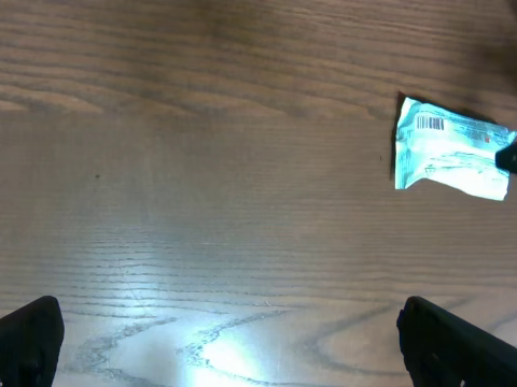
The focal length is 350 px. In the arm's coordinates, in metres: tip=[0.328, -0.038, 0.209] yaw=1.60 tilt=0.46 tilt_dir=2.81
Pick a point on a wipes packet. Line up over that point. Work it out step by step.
Wipes packet: at (448, 144)
Where the gripper would land: (184, 225)
Gap right in the picture ≈ 0.260 m
Gap up in the picture ≈ 0.078 m
Picture right, in the arm's axes = (cos(yaw), sin(yaw)) = (cos(1.60), sin(1.60)) = (-0.029, 1.000)
Picture up, in the arm's axes = (-sin(yaw), cos(yaw)) = (-1.000, -0.029)
Move = gap right × picture right + gap up × picture up = 0.260 × (-0.029, 1.000) + 0.078 × (-1.000, -0.029) = (-0.086, 0.258) m
Goal = tip + move = (0.328, -0.038) + (-0.086, 0.258) = (0.242, 0.220) m
Length of the move = √((-0.086)² + 0.258²) = 0.272 m
Lined up to begin with (within 0.02 m)? 0.272 ≥ 0.02, so no
